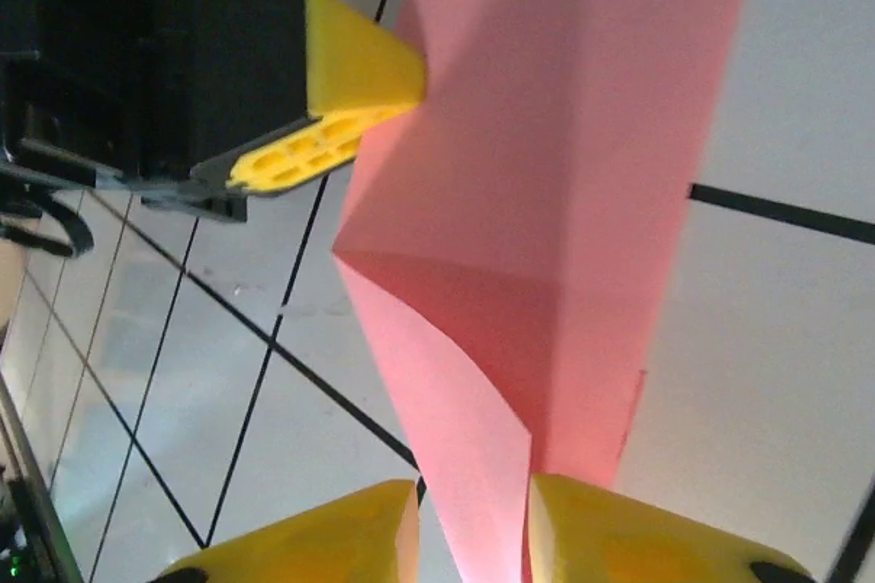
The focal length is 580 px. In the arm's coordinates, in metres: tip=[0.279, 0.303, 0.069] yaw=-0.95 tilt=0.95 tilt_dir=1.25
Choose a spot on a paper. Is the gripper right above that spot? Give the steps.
Paper: pixel (544, 202)
Where the gripper would land: (624, 485)
Gap right in the image ≈ -0.014 m
Gap up in the image ≈ 0.074 m
Image right, in the arm's axes = (cos(yaw), sin(yaw)) = (cos(-0.95), sin(-0.95)) = (0.582, -0.813)
Image up, in the arm's axes = (-sin(yaw), cos(yaw)) = (0.813, 0.582)
Move = gap right × image right + gap up × image up = -0.014 × (0.582, -0.813) + 0.074 × (0.813, 0.582) = (0.052, 0.054) m
New position = tip + move = (0.279, 0.303) + (0.052, 0.054) = (0.331, 0.357) m
Length of the move = √(0.052² + 0.054²) = 0.075 m
Lined up (within 0.02 m)? 0.075 ≥ 0.02, so no
